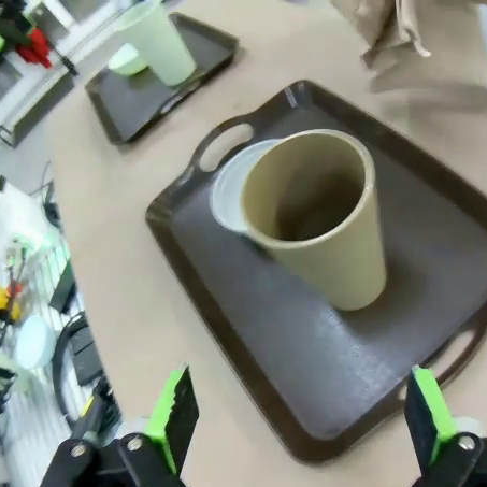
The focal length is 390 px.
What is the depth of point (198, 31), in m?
0.70
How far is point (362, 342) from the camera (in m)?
0.35
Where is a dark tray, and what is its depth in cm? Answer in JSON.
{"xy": [325, 371], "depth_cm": 35.1}
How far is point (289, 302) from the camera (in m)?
0.39
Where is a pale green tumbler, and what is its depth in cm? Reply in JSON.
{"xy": [145, 27], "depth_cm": 51.0}
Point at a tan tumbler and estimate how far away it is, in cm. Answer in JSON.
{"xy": [310, 203], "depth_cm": 32.0}
